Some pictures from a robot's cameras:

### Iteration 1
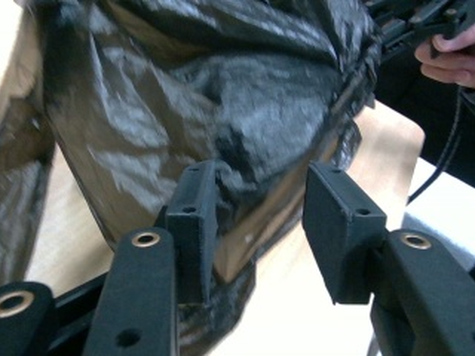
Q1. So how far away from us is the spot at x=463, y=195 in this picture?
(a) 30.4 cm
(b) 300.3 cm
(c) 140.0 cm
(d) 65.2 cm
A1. c

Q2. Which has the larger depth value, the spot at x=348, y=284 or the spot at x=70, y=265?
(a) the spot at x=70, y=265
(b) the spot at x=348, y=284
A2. a

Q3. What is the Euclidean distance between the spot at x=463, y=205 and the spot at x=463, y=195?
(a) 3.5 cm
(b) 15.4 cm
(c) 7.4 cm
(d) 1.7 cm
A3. c

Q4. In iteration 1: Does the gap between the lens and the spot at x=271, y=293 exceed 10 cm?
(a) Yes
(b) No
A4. a

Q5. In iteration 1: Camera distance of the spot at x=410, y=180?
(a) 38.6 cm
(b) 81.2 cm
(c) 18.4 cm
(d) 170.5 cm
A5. a


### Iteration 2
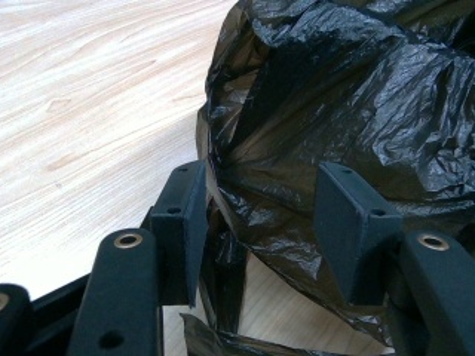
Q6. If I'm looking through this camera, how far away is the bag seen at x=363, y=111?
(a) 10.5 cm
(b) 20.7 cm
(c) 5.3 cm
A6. a

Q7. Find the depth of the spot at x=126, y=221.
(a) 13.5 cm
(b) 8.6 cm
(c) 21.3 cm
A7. c

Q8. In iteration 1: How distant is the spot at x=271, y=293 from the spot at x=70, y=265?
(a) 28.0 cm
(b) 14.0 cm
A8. b

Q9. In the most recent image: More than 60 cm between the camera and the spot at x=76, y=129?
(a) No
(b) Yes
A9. a

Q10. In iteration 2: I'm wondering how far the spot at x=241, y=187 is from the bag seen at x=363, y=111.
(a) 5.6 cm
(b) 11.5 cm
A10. a

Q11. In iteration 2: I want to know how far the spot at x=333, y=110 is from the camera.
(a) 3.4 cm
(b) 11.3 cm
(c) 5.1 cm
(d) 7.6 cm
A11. b

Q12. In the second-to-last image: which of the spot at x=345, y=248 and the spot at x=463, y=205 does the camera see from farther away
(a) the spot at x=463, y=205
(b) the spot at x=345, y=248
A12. a

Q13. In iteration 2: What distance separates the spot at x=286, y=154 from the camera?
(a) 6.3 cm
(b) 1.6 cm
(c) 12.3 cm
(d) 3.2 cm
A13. c

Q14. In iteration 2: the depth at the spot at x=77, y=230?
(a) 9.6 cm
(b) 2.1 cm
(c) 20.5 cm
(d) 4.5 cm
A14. c

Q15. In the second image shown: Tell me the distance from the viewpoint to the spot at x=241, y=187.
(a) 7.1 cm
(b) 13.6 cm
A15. b

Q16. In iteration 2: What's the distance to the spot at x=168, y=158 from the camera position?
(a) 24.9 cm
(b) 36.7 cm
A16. a

